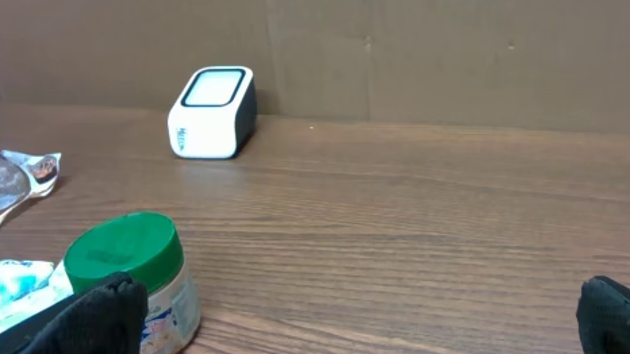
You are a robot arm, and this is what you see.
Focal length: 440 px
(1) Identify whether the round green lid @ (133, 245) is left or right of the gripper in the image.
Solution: Confirmed: left.
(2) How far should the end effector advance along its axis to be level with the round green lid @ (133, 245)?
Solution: Estimated 15.0cm.
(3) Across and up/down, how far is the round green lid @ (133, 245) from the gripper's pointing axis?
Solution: Move the gripper 15.2cm left and 10.7cm down.
